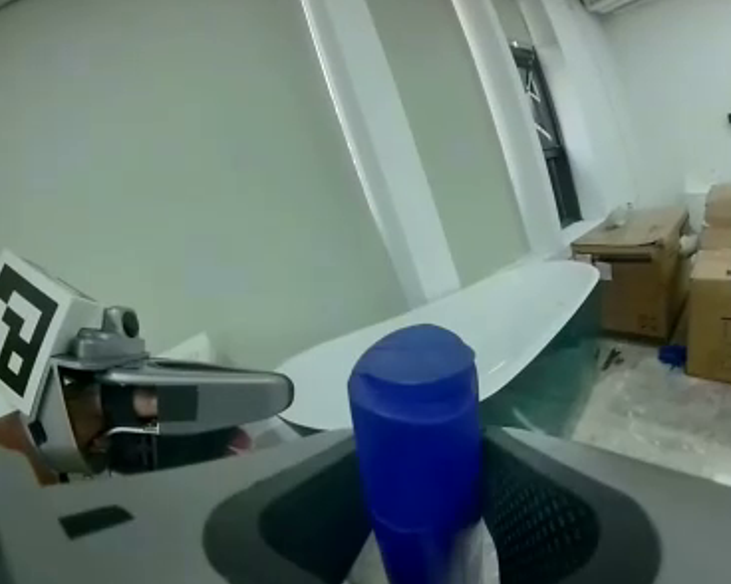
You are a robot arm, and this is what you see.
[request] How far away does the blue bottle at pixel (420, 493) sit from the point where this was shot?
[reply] approximately 7.6 centimetres
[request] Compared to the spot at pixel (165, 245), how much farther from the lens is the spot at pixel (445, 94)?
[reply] approximately 36.7 centimetres
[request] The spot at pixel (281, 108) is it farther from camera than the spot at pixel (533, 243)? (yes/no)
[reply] no
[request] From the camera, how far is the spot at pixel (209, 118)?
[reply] approximately 107.4 centimetres
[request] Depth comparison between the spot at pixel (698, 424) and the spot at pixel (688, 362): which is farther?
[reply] the spot at pixel (688, 362)
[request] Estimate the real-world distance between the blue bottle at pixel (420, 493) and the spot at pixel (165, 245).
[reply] approximately 127.4 centimetres
